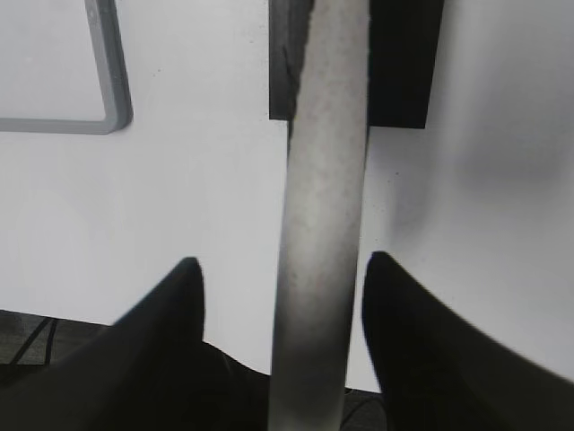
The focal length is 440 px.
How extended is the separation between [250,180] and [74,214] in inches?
4.70

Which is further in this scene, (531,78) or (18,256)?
(18,256)

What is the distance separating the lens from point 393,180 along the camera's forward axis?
0.771ft

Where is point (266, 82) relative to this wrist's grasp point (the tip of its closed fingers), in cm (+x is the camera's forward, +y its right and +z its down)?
(10.3, -1.0, -8.5)

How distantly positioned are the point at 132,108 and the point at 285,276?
0.594 ft

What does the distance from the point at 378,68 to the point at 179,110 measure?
0.349 ft

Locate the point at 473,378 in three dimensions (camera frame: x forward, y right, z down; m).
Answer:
(0.066, 0.027, 0.027)

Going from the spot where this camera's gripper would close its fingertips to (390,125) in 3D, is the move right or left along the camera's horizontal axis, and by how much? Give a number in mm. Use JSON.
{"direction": "right", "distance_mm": 52}

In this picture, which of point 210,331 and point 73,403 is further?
point 210,331

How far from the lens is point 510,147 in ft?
0.71

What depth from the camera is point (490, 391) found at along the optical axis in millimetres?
62

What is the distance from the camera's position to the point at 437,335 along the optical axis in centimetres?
8.0

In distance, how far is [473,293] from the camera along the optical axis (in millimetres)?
257

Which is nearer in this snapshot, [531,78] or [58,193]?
[531,78]

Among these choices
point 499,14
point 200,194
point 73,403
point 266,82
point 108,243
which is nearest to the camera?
point 73,403

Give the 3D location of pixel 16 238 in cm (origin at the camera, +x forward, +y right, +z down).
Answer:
(29.7, -18.2, 2.6)

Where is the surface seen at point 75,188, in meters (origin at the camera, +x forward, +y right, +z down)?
(0.271, -0.130, -0.007)

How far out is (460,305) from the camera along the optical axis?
0.26m

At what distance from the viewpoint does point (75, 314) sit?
319mm

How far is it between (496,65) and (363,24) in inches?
5.78

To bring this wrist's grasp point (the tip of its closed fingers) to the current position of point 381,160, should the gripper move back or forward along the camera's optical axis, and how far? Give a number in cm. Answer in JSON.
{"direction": "forward", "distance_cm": 11.0}

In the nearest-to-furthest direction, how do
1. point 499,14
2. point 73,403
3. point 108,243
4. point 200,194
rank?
point 73,403 < point 499,14 < point 200,194 < point 108,243

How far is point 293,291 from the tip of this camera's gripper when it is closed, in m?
0.03

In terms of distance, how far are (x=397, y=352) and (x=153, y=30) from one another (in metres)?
0.20

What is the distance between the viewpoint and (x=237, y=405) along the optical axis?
1.483 feet

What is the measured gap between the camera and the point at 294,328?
9.7 cm

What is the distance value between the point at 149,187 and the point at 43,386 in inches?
8.11
